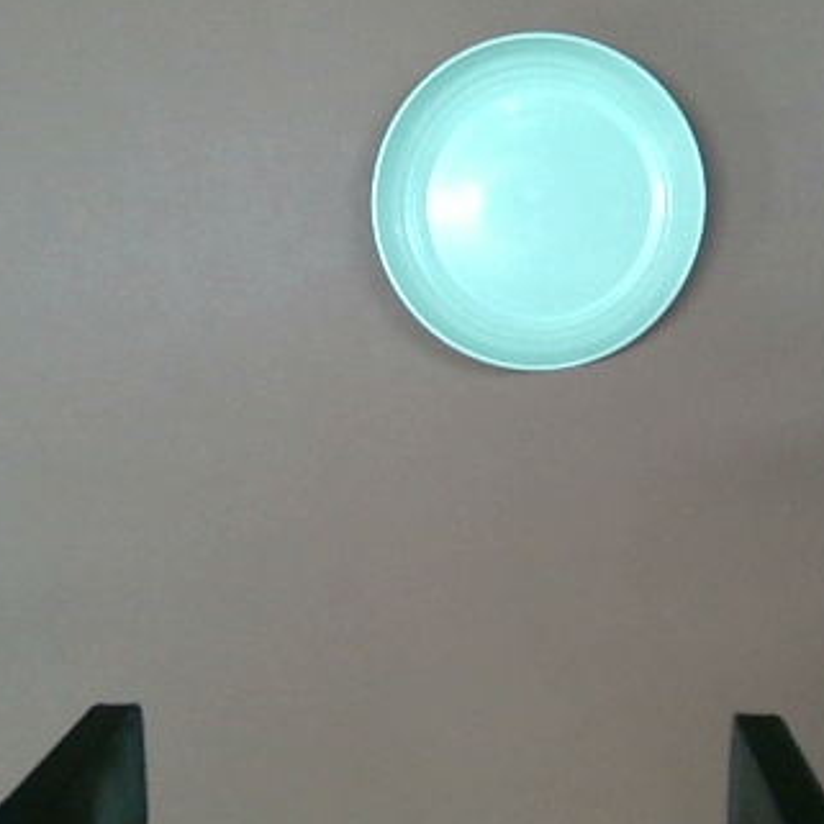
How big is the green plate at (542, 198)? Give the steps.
Physical size ~ 20.2 cm
Edge pixels: (370, 202), (707, 202)
Size in pixels = 707 - 370 = 337 px
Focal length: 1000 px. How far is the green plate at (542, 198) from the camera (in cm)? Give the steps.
Depth = focal length * physical size / size in pixels = 1000 * 20.2 / 337 = 59.9 cm
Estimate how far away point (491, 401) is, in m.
0.639
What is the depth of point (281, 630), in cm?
67.1
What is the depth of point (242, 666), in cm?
67.7
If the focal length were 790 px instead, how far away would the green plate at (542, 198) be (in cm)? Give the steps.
Depth = focal length * physical size / size in pixels = 790 * 20.2 / 337 = 47.4 cm
